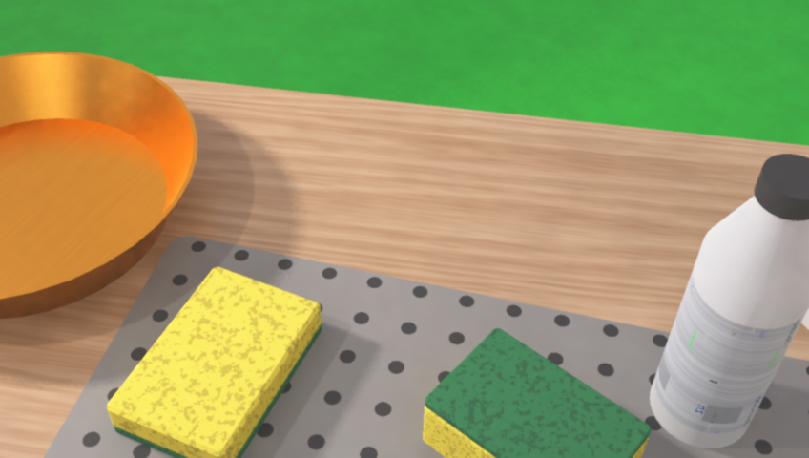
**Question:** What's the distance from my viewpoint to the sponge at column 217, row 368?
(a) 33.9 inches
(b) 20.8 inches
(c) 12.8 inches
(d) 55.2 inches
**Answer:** (b)

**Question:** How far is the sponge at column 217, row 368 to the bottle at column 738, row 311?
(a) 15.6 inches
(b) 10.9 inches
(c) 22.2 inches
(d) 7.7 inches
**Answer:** (b)

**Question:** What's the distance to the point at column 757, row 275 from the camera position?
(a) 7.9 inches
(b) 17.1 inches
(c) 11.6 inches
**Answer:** (b)

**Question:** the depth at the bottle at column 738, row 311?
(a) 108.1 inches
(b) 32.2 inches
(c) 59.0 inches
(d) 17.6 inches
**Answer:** (d)

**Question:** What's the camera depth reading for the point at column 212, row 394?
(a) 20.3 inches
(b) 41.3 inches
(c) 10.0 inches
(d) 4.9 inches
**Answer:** (a)

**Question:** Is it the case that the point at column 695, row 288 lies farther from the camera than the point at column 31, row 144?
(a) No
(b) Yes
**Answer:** (a)

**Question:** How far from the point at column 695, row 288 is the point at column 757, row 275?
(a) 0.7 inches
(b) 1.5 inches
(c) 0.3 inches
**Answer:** (b)

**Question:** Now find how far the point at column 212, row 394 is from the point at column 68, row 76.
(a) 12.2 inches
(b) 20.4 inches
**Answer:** (a)

